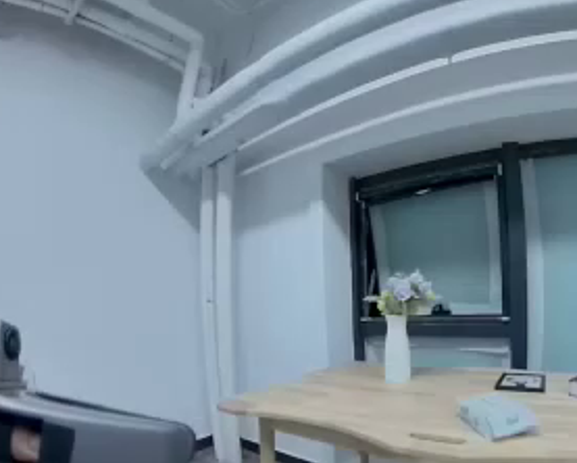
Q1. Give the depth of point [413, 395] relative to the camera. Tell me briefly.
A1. The scene depth at point [413, 395] is 0.77m.

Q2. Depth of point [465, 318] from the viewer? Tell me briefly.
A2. Point [465, 318] has a depth from the camera of 1.34m.

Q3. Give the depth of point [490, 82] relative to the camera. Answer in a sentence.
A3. The distance from the camera to point [490, 82] comes out to 1.22m.

